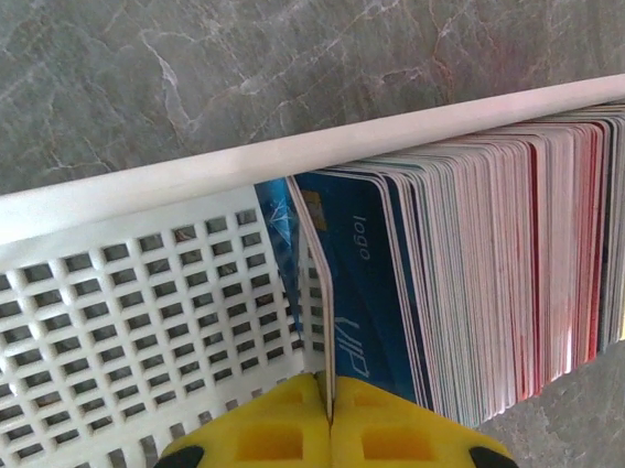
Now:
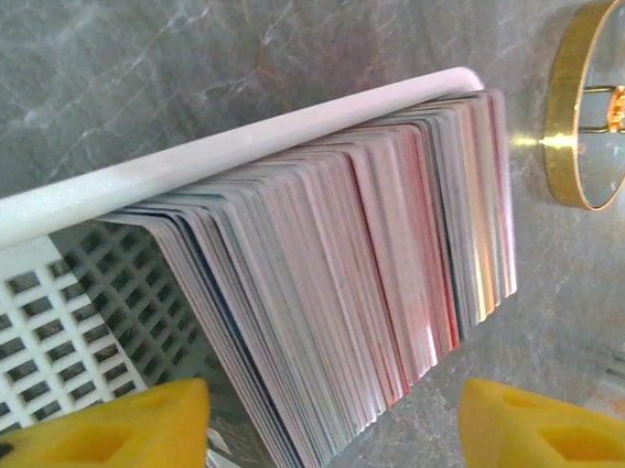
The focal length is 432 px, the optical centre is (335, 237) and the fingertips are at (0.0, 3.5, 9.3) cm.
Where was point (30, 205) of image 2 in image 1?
[259, 154]
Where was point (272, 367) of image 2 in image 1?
[430, 332]
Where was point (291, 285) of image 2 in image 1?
[460, 260]
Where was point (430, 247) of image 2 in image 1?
[587, 251]
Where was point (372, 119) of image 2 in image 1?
[547, 115]
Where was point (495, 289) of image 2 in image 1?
out of view
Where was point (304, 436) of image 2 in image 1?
[441, 408]
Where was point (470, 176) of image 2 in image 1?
out of view
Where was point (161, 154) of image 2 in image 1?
[363, 124]
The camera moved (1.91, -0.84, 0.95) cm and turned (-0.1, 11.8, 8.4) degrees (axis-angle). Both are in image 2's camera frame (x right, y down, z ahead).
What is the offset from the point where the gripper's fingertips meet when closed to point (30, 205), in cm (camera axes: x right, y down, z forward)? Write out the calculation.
Same point in image 1: (259, 154)
Lens distortion: small
Corrected for the turn = (259, 154) rotated by (0.1, -11.8, -8.4) degrees = (150, 167)
Disparity in x = 150 - 30 = 120 px
Pixels from centre = 150 - 335 = -185 px
Depth = (focal length * move right - pixels from centre * move ahead) / disparity = (432 * 1.91 - (-185) * 0.95) / 120 = (825.12 - (-175.75)) / 120 = 1000.87 / 120 = 8.3 cm
Right of the camera = (x - centre x) * depth / focal length = (30 - 335) * 8.3 / 432 = -5.9 cm
Down from the camera = (y - centre y) * depth / focal length = (205 - 237) * 8.3 / 432 = -0.6 cm
From the fingertips = (right, down, depth) - fingertips = (-5.9, -0.6, 8.3) - (0.0, 3.5, 9.3) = (-5.9, -4.1, -1.0) cm
Between the fingers? no
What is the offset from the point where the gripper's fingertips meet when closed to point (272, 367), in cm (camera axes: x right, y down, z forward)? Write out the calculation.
Same point in image 1: (430, 332)
Lens distortion: small
Corrected for the turn = (430, 332) rotated by (0.1, -11.8, -8.4) degrees = (352, 321)
Disparity in x = 352 - 272 = 80 px
Pixels from centre = 352 - 335 = 17 px
Depth = (focal length * move right - pixels from centre * move ahead) / disparity = (432 * 1.91 - 17 * 0.95) / 80 = (825.12 - 16.15) / 80 = 808.97 / 80 = 10.1 cm
Right of the camera = (x - centre x) * depth / focal length = (272 - 335) * 10.1 / 432 = -1.5 cm
Down from the camera = (y - centre y) * depth / focal length = (367 - 237) * 10.1 / 432 = 3.0 cm
From the fingertips = (right, down, depth) - fingertips = (-1.5, 3.0, 10.1) - (0.0, 3.5, 9.3) = (-1.5, -0.5, 0.8) cm
Between the fingers? maybe
